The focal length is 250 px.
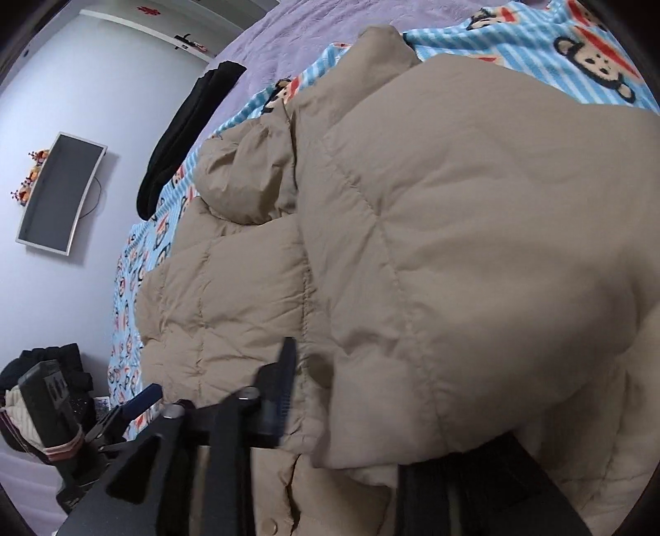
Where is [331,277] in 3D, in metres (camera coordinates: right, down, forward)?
(0.003, -0.002, 0.099)

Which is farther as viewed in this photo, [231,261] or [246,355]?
[231,261]

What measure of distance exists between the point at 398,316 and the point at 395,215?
32mm

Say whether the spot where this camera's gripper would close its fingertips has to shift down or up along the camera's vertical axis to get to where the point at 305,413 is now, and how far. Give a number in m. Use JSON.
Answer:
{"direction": "down", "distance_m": 0.031}

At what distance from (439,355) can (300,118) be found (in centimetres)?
15.5

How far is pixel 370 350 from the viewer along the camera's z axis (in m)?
0.076

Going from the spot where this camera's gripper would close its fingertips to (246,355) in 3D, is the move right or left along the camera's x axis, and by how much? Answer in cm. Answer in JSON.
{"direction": "left", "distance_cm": 4.9}

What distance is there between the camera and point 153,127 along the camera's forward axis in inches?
48.77

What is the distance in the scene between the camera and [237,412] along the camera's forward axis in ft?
0.205

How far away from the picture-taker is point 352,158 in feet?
0.307

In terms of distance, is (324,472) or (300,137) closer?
(324,472)

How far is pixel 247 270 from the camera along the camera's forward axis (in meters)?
0.165

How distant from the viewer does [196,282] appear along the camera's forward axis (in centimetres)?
19.9

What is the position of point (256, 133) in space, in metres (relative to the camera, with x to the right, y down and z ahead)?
(-0.052, -0.113, 0.165)

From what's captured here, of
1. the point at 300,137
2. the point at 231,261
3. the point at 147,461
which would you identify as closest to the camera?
the point at 147,461

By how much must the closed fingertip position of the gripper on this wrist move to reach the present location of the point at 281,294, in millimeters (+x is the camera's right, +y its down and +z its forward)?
(-25, -30, 10)

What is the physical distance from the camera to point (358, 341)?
81 millimetres

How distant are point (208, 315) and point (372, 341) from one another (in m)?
0.148

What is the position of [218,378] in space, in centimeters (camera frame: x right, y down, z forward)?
(-7.6, 6.9, 16.2)

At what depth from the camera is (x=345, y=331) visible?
3.45 inches

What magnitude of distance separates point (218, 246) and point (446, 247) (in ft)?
0.588

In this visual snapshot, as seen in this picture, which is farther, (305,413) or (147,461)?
(305,413)

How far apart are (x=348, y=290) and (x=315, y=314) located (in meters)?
0.042

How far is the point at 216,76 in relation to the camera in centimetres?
39.5

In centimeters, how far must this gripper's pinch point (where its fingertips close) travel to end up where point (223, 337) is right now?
8.0

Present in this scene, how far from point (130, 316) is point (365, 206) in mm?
691

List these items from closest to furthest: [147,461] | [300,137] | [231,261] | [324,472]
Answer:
[147,461], [324,472], [300,137], [231,261]
